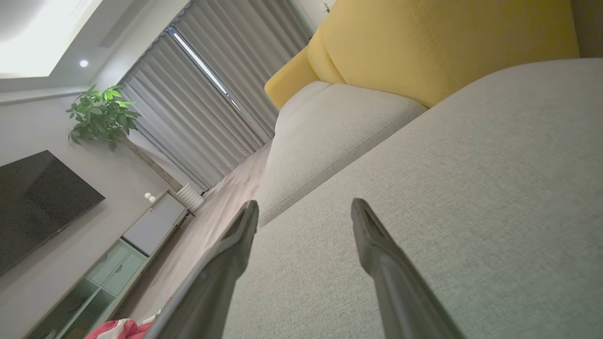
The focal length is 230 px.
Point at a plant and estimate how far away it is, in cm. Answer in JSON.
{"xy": [101, 113], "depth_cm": 265.8}
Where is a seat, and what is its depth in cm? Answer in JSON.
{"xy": [470, 197], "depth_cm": 22.2}
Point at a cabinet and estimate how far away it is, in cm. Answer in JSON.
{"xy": [93, 287], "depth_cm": 173.8}
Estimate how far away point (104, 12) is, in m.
2.47
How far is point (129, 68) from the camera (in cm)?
316.4
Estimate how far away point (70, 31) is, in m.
2.29
